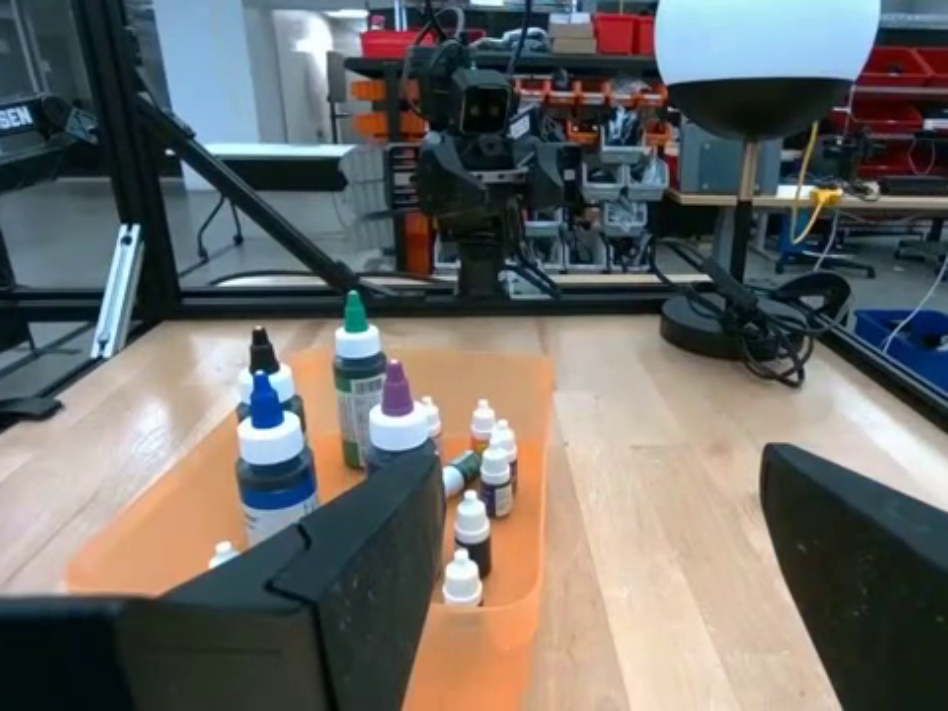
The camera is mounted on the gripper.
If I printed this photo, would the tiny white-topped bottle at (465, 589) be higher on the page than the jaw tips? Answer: no
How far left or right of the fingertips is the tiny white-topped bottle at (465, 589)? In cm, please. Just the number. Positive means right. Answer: -5
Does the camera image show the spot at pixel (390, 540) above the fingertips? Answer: no
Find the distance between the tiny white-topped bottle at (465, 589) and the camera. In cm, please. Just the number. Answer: 28
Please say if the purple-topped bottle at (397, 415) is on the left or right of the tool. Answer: left
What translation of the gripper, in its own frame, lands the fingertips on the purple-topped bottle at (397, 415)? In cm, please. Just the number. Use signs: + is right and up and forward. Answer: (-8, -8, 18)
